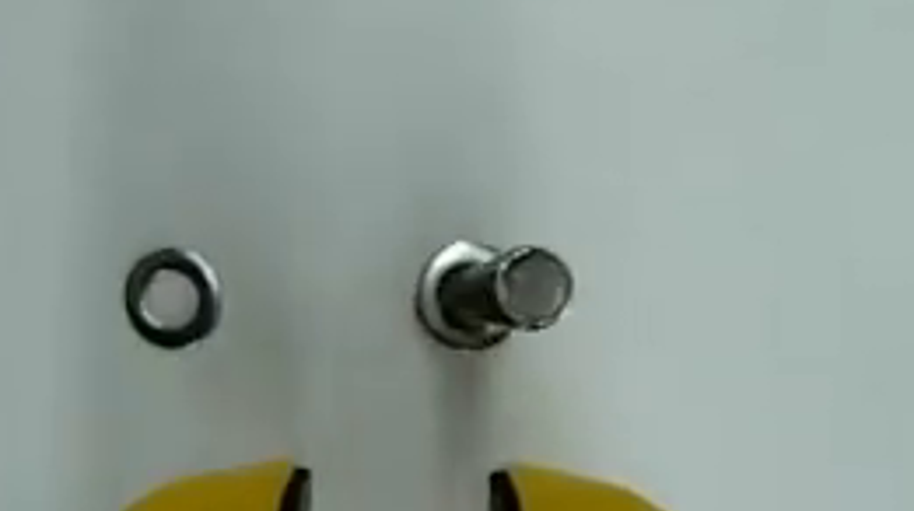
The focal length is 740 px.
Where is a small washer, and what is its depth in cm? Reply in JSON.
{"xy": [169, 288], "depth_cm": 13.7}
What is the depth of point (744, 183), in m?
0.140
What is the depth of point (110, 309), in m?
0.136
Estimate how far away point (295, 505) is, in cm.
9.2
